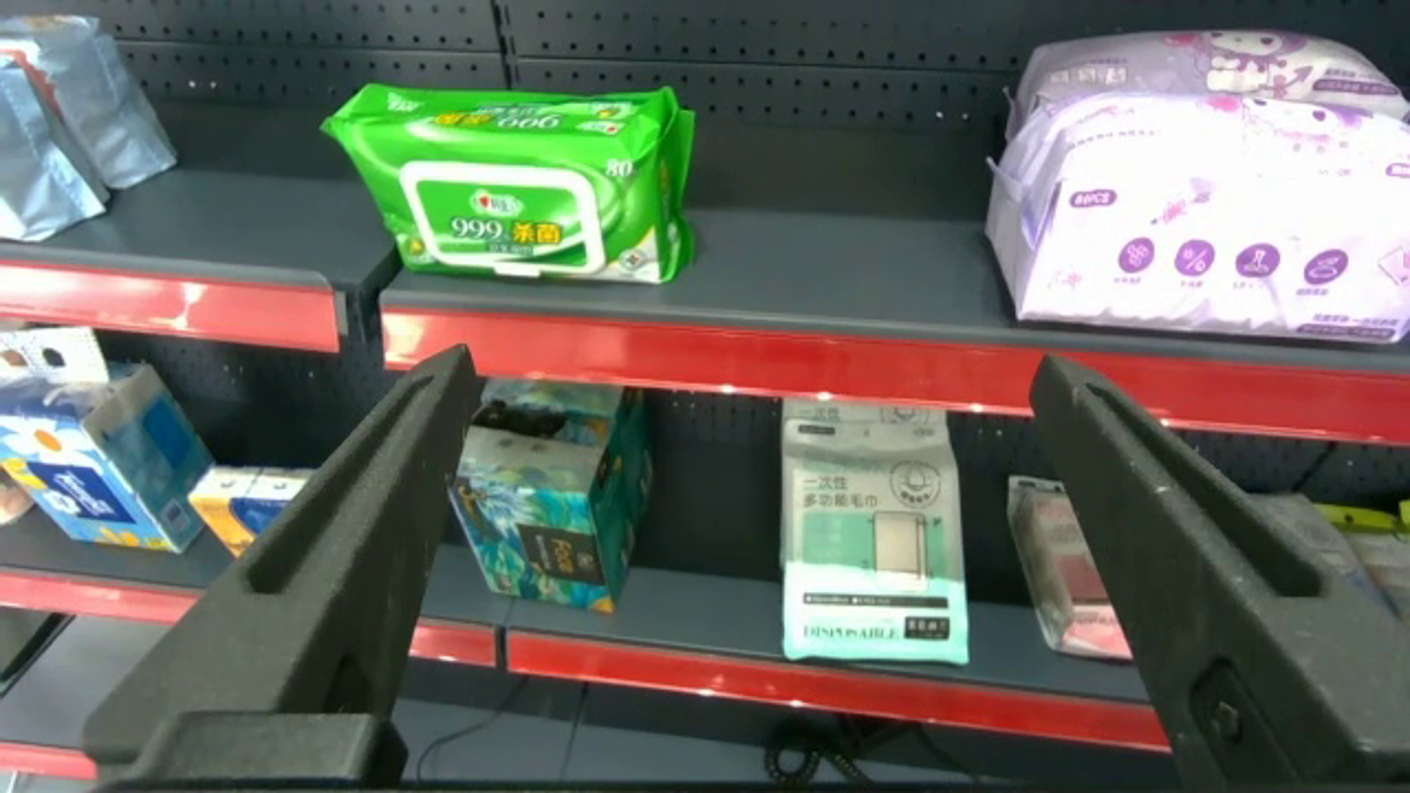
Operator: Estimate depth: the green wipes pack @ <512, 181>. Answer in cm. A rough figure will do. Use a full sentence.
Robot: Measured from the camera, the green wipes pack @ <512, 181> is 40 centimeters away.
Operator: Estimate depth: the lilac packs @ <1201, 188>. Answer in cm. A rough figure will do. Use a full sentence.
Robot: Measured from the camera, the lilac packs @ <1201, 188> is 36 centimeters away.
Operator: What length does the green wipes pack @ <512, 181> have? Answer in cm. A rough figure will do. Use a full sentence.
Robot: Measured end to end, the green wipes pack @ <512, 181> is approximately 19 centimeters.
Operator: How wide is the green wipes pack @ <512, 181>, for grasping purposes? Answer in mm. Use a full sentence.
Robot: To grasp the green wipes pack @ <512, 181>, the gripper must open about 107 millimeters.
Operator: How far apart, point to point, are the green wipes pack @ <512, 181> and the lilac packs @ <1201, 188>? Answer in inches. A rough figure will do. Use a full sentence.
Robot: The vector from the green wipes pack @ <512, 181> to the lilac packs @ <1201, 188> has a length of 14 inches.
